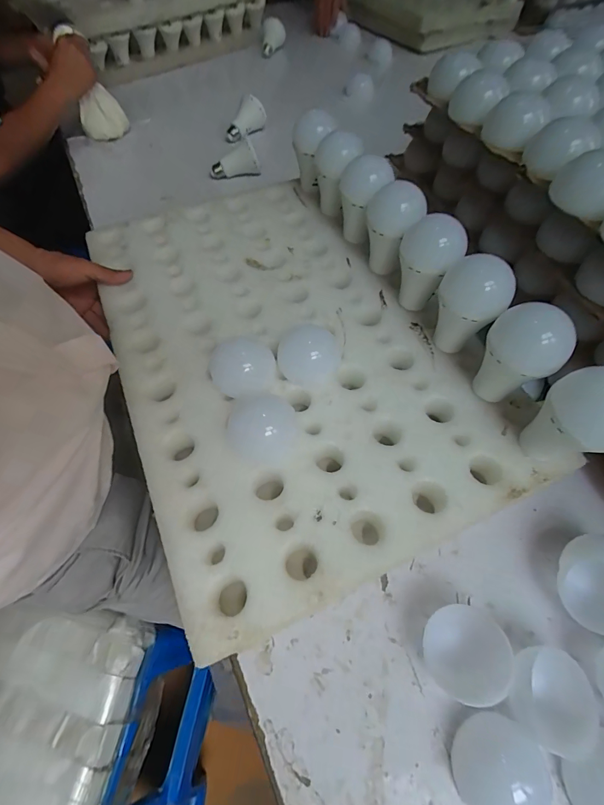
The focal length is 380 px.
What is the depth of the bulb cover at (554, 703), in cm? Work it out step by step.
Opposite edges: (553, 647), (553, 754)
True span: about 8.6 cm
Span in the image = 754 - 647 = 107 px
Distance = focal length * true span / span in the image = 380 * 8.6 / 107 = 30.5 cm
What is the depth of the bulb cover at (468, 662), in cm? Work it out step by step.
Opposite edges: (467, 605), (467, 706)
True span: about 8.5 cm
Span in the image = 706 - 605 = 101 px
Distance = focal length * true span / span in the image = 380 * 8.5 / 101 = 32.0 cm
